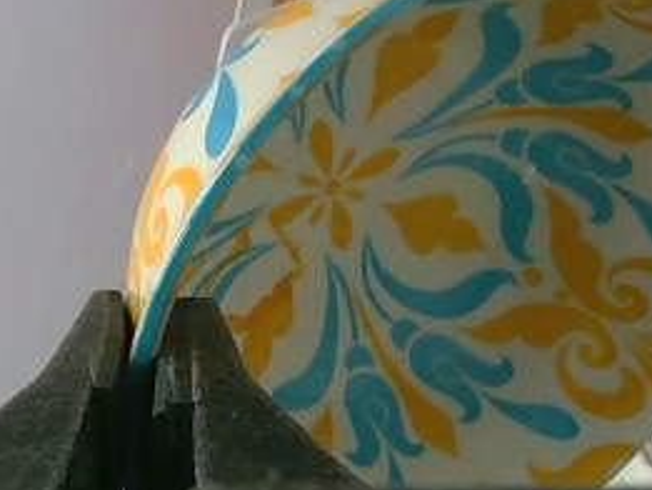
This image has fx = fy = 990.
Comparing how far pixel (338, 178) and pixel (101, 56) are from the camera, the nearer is pixel (338, 178).
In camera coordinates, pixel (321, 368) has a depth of 19 centimetres.
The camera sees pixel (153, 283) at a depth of 12 centimetres.
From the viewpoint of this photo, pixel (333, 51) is 11 centimetres away.
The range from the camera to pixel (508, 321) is 20 centimetres.
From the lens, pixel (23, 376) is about 67 centimetres away.
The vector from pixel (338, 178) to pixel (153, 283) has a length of 6 centimetres.
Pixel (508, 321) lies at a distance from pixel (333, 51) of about 10 centimetres.
